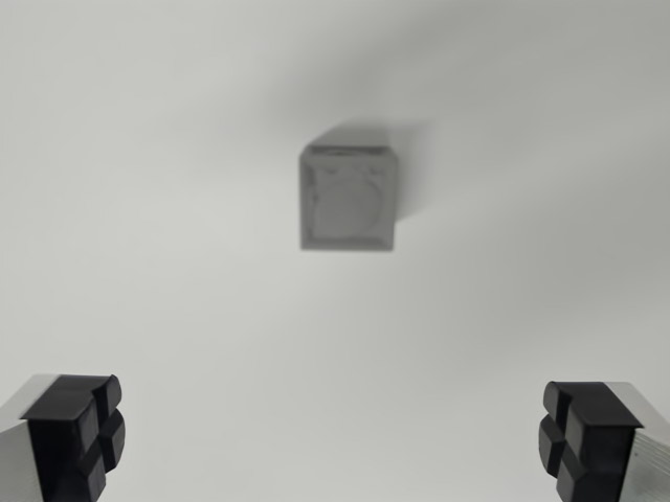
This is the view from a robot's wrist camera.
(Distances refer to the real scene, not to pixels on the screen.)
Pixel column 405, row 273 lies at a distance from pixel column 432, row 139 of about 9.1 centimeters.
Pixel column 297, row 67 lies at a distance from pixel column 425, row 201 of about 11.6 centimeters.
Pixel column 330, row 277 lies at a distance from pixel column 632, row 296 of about 20.6 centimeters.
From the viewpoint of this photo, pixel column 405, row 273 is 36.1 centimeters away.
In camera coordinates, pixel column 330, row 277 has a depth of 36.3 centimeters.
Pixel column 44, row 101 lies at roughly 33.2 centimeters from the camera.
